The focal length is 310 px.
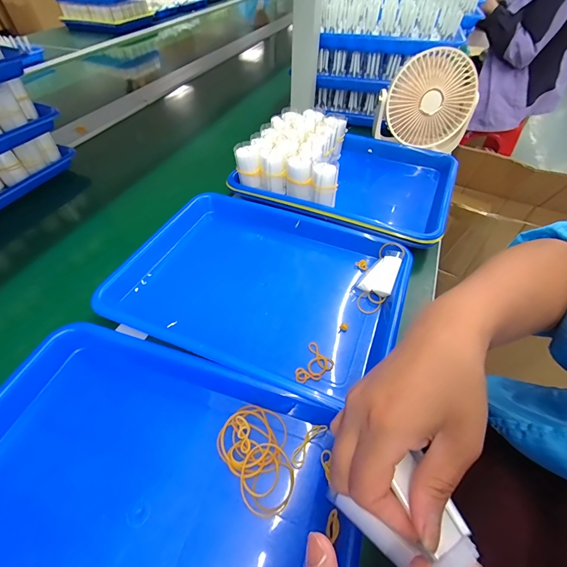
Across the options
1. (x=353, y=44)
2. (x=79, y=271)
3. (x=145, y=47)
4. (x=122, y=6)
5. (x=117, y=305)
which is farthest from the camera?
(x=145, y=47)

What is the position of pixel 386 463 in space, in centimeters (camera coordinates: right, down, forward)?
(5.4, 9.4, 16.0)

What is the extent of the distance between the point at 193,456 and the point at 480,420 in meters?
0.231

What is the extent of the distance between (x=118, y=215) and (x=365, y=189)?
0.550 metres

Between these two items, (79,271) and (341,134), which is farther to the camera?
(79,271)

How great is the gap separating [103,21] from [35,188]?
3.586ft

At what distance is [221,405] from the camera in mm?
295

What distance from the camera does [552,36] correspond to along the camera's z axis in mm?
971

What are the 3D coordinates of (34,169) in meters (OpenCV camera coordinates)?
(-0.428, -0.197, 0.526)

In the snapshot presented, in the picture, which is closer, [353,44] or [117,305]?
[117,305]

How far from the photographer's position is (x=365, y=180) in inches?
24.48

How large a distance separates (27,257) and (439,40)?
847 millimetres

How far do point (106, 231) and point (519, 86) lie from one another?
1.555 m

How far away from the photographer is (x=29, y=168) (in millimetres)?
518

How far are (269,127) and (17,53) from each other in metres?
0.372

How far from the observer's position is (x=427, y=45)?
54.2 centimetres

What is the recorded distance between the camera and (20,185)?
51.4 cm

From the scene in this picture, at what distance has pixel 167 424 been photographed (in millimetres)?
291

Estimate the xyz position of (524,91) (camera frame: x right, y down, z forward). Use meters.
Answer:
(0.929, -0.742, 1.180)

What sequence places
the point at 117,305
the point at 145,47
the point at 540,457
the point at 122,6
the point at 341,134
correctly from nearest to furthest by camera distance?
the point at 540,457 < the point at 117,305 < the point at 341,134 < the point at 122,6 < the point at 145,47

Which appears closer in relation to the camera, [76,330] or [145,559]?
[145,559]

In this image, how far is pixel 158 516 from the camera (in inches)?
9.64

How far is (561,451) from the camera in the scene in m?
0.215
